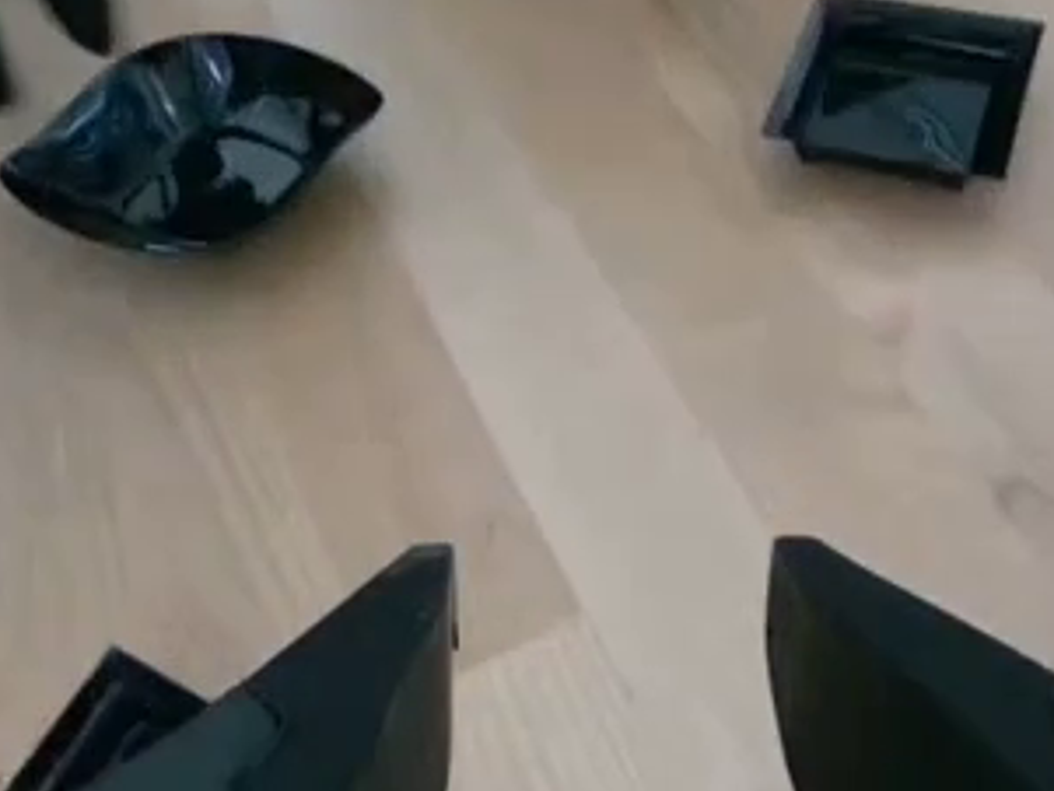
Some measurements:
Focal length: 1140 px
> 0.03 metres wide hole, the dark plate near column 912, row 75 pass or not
no
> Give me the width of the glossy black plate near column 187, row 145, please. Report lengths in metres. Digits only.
0.08
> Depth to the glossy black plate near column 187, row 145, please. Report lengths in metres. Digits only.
0.32
